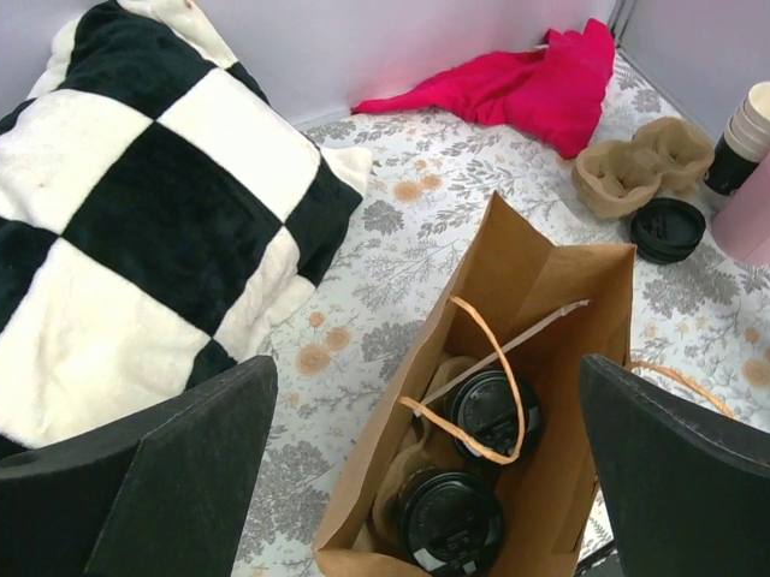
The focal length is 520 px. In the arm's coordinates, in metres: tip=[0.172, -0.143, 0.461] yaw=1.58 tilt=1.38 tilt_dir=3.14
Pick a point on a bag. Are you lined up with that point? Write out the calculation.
Bag: pixel (522, 277)
Where the gripper would land, going straight down: (408, 501)
Offset right in the picture ≈ 0.082 m
Offset up in the picture ≈ 0.150 m
Picture right, in the arm's axes = (cos(yaw), sin(yaw)) = (cos(1.58), sin(1.58)) = (-0.009, 1.000)
Picture up, in the arm's axes = (-sin(yaw), cos(yaw)) = (-1.000, -0.009)
Move = offset right * picture right + offset up * picture up = 0.082 * (-0.009, 1.000) + 0.150 * (-1.000, -0.009) = (-0.151, 0.081) m
New position = tip + move = (0.172, -0.143) + (-0.151, 0.081) = (0.021, -0.062) m
Length of the move = sqrt((-0.151)^2 + 0.081^2) = 0.171 m
Lined up (within 0.02 m)? 0.171 >= 0.02, so no
